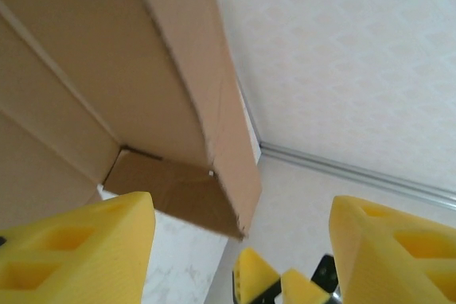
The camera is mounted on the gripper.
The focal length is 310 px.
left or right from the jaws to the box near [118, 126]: left
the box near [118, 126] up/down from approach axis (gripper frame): 8.6 cm down
